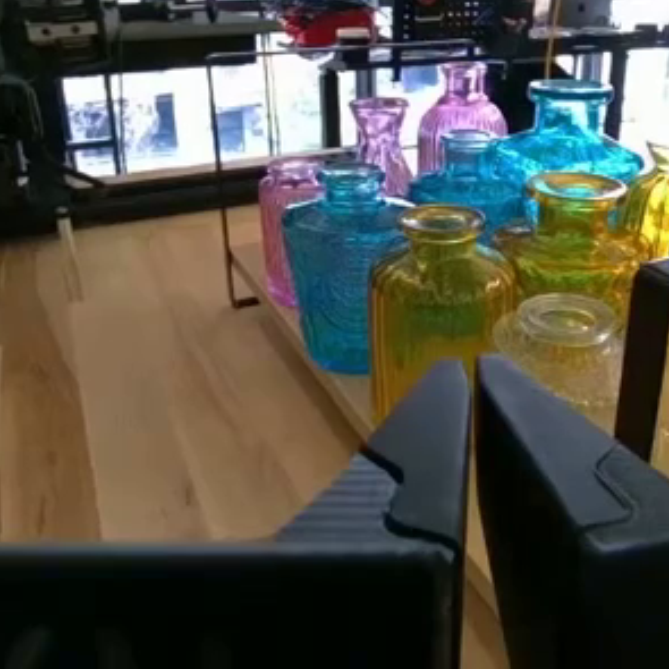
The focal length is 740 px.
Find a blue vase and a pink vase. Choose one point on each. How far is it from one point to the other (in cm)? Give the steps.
Blue vase: pixel (343, 230), depth ≈ 35.7 cm
Pink vase: pixel (463, 112), depth ≈ 48.6 cm
Difference across the image ≈ 10.9 cm
Depth difference = 48.6 − 35.7 = 12.9 cm
Straight-line distance = √(difference across the image² + depth difference²) = √(10.9² + 12.9²) = 16.9 cm
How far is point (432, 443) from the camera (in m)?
0.075
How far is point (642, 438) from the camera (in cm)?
16.4
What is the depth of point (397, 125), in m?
0.459
